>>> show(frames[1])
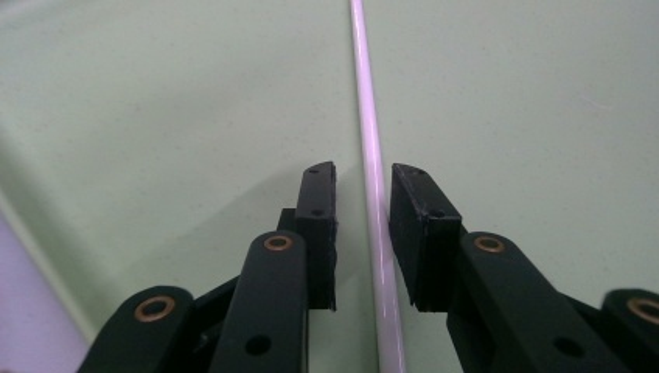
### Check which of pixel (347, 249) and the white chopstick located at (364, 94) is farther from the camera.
The white chopstick located at (364, 94).

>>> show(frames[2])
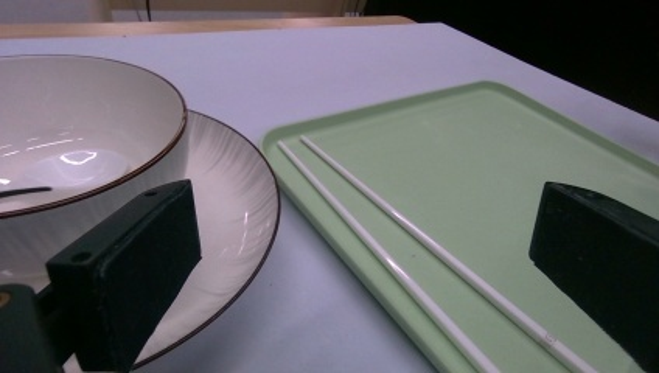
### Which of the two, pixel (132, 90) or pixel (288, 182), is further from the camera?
Pixel (288, 182).

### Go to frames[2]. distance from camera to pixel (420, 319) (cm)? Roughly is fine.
18 cm.

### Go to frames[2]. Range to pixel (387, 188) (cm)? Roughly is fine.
26 cm.

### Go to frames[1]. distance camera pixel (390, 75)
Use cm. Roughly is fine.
17 cm.

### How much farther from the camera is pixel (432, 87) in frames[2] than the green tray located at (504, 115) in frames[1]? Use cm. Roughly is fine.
26 cm.

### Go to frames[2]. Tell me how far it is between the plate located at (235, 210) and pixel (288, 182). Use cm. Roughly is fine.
4 cm.

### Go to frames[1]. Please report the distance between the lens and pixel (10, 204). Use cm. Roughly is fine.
12 cm.

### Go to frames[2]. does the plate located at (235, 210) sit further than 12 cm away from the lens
Yep.

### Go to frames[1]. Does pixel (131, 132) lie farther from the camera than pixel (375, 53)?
Nope.

